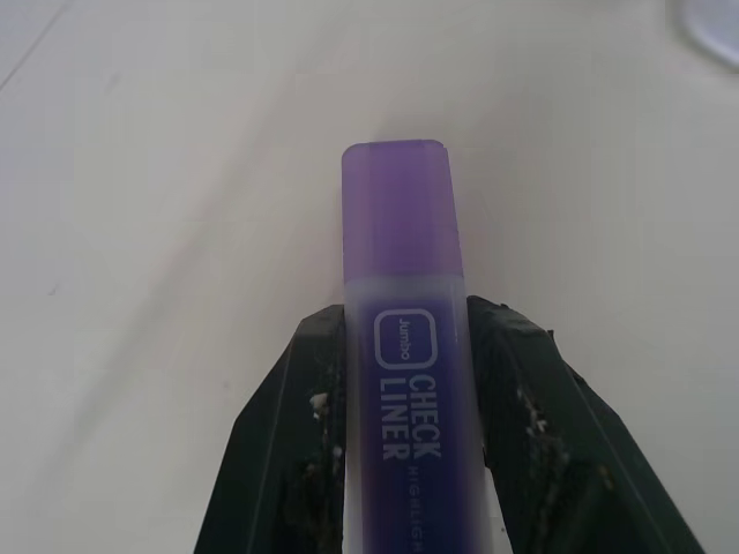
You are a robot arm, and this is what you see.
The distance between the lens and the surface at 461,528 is 7.3 centimetres.
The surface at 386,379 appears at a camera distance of 8.1 centimetres.
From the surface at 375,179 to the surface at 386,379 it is 4.2 centimetres.
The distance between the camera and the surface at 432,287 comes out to 8.7 centimetres.
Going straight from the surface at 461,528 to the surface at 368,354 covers 3.2 centimetres.
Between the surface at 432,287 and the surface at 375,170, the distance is 2.9 centimetres.
